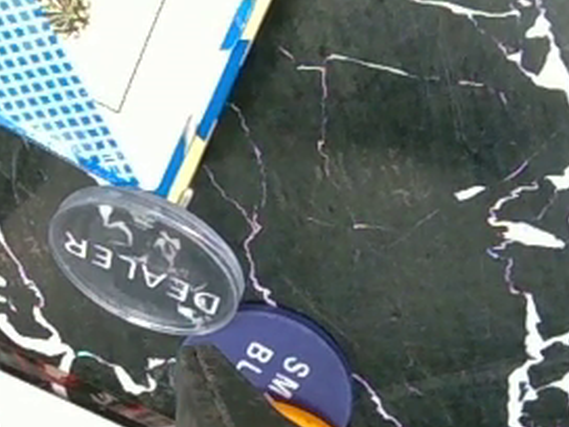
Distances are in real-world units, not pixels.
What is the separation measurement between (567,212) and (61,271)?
0.13m

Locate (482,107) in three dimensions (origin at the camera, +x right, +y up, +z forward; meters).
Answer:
(0.041, 0.022, 0.206)

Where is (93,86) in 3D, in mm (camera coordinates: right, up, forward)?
(-42, 28, 197)

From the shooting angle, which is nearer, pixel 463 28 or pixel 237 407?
pixel 237 407

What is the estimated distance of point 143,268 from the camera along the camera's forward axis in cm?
22.4

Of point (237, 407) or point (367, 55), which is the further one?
point (367, 55)

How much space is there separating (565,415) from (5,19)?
16.1cm

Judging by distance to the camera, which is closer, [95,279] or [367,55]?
[367,55]

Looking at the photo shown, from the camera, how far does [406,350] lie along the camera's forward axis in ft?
0.76

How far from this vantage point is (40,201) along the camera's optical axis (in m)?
0.24

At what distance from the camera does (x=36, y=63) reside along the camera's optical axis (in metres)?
0.20

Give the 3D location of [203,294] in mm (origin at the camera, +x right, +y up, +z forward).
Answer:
(-21, -20, 228)

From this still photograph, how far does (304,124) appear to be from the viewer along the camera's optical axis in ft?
0.70

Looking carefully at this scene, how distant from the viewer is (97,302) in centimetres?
24.4

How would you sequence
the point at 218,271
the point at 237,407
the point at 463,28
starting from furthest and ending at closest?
the point at 218,271
the point at 463,28
the point at 237,407

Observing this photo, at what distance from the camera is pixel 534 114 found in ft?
0.67

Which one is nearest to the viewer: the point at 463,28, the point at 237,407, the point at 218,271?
the point at 237,407

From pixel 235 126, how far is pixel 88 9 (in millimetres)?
46

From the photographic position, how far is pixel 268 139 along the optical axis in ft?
0.71

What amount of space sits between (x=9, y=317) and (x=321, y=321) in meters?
0.09

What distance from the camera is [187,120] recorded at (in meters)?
0.20

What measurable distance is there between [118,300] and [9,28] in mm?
76

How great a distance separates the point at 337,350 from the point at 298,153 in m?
0.05
